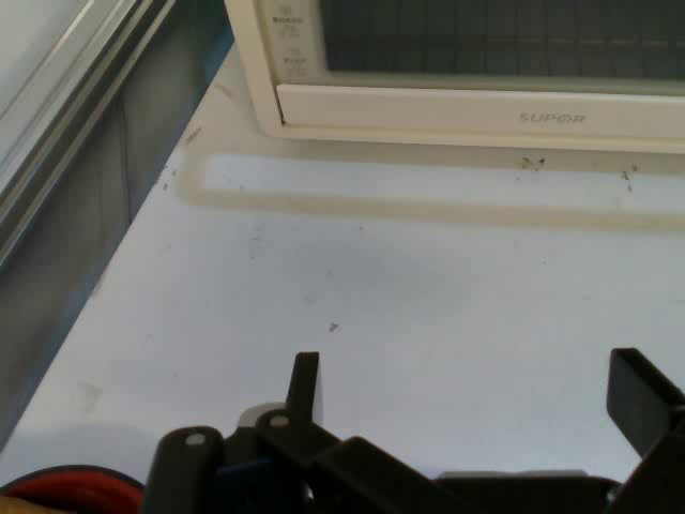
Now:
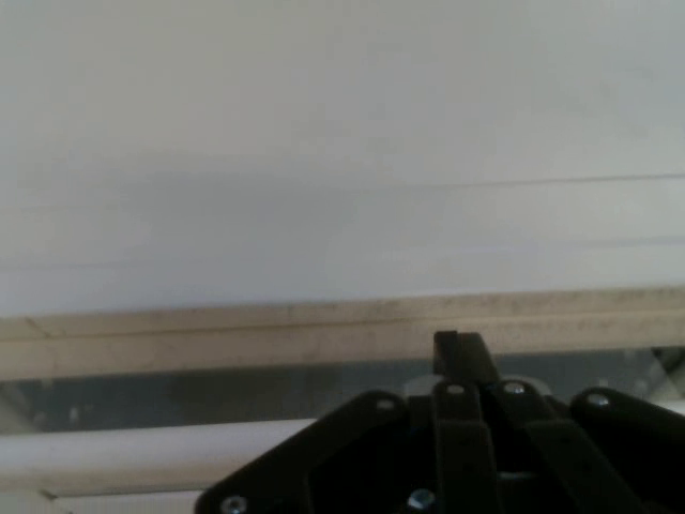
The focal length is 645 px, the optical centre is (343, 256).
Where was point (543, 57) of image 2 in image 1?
out of view
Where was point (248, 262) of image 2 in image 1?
out of view
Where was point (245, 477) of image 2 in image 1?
on the gripper
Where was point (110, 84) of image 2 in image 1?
out of view
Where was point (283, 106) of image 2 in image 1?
out of view
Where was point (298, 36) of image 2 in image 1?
out of view
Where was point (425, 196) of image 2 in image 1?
out of view
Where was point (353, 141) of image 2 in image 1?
out of view
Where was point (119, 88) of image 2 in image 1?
out of view
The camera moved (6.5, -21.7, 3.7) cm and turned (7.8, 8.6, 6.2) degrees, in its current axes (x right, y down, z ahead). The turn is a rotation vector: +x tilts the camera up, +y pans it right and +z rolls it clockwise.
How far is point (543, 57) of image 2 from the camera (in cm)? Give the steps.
In image 1: out of view, so can't triangulate
Estimated depth ≈ 34.4 cm
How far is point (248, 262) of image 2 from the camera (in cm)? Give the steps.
In image 1: out of view, so can't triangulate
Estimated depth ≈ 26.7 cm
